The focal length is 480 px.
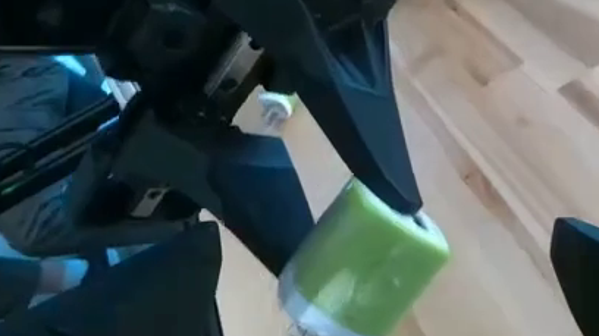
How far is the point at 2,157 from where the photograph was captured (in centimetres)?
57.5

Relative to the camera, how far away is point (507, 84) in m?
0.382

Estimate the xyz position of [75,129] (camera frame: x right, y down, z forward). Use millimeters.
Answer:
(-248, -43, 561)

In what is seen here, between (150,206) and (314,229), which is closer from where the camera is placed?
(314,229)

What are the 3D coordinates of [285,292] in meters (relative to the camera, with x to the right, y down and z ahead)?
(-0.003, 0.031, 0.120)

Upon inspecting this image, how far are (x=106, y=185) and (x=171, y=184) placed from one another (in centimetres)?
3.1

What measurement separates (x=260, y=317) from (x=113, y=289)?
0.983ft

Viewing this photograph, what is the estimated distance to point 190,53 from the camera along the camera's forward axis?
0.160 m

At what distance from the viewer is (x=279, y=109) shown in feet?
1.528

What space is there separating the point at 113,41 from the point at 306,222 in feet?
0.277

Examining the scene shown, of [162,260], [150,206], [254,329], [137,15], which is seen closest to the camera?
[162,260]

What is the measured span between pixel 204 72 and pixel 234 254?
0.259 m

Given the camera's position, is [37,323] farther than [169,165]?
No

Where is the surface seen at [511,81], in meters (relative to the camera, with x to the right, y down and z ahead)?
(0.178, -0.073, 0.381)

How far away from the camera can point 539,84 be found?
0.367m

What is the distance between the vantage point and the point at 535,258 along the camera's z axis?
0.296 metres

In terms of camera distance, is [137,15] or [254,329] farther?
[254,329]

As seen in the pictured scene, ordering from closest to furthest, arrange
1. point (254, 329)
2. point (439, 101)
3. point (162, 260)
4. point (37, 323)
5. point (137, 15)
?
1. point (37, 323)
2. point (162, 260)
3. point (137, 15)
4. point (254, 329)
5. point (439, 101)

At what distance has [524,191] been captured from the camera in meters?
0.324

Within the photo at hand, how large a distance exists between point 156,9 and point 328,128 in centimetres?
6.7

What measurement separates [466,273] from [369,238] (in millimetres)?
230

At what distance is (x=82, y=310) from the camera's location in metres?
0.069

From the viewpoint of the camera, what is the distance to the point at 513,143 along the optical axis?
1.144 feet
